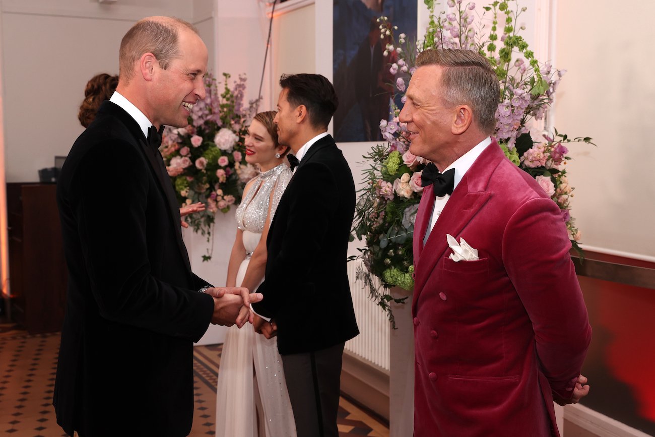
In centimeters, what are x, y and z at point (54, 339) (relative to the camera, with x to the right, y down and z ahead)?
(-267, 118, 616)

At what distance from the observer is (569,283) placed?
4.95ft

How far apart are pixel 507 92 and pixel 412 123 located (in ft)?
3.17

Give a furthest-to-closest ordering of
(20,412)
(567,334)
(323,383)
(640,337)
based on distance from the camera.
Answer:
1. (20,412)
2. (640,337)
3. (323,383)
4. (567,334)

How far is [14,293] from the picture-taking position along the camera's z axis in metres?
6.79

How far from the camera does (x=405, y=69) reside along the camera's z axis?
2486mm

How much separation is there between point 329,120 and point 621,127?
1.46 meters

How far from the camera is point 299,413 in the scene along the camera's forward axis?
104 inches

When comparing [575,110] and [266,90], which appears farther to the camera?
[266,90]

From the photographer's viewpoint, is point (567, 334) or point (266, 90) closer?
point (567, 334)

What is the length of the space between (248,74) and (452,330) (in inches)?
202

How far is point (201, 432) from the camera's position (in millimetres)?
3928

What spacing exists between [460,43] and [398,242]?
81cm

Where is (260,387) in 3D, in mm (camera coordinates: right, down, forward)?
(-315, 793, 2949)

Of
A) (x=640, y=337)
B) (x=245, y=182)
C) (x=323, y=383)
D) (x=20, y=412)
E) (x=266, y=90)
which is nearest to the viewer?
(x=323, y=383)

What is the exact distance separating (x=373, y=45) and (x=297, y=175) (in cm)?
215

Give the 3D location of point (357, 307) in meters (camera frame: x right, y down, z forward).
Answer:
(0.21, 0.61, 4.36)

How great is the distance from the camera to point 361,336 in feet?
14.3

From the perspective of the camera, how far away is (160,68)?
190 cm

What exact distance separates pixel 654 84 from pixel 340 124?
234 cm

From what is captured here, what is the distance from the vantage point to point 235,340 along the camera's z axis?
3080 millimetres

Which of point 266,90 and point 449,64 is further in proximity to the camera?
point 266,90

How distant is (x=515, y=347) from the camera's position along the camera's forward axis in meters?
1.62
